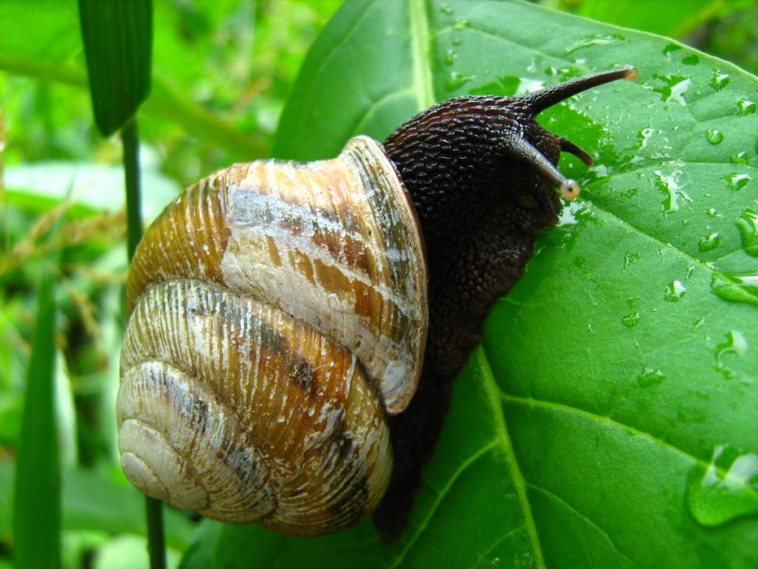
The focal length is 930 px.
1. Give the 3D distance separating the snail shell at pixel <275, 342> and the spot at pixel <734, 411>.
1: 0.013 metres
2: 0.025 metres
2
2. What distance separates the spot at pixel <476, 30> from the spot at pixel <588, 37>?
0.008 metres
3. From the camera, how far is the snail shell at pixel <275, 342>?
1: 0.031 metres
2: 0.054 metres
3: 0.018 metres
2
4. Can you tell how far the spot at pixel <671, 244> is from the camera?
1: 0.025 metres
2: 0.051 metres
2
